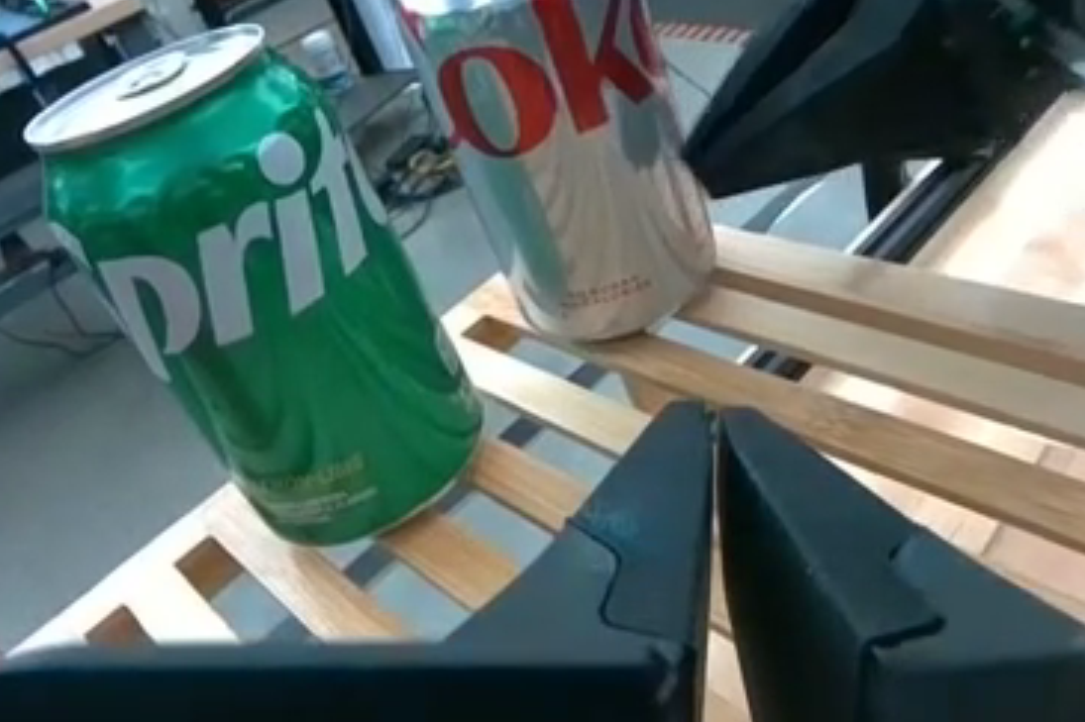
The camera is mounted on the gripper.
Judging by the image, how wide do you think the green Sprite can is?
Answer:
6.1 cm
If I'm looking through this camera, how far away is the green Sprite can?
Answer:
19.3 cm
What's the biggest dimension of the green Sprite can?
Answer:
12.3 cm
